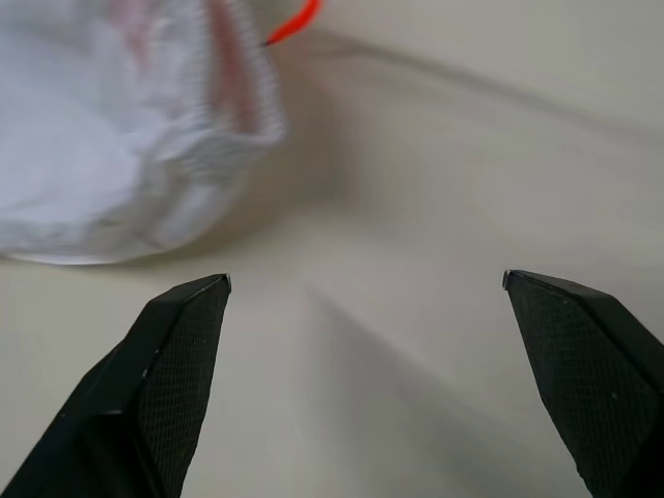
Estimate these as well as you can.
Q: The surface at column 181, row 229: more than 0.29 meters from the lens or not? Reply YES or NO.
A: NO
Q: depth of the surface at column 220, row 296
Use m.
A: Looks like 0.095 meters.
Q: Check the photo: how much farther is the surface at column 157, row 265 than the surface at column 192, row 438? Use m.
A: 0.090 meters.
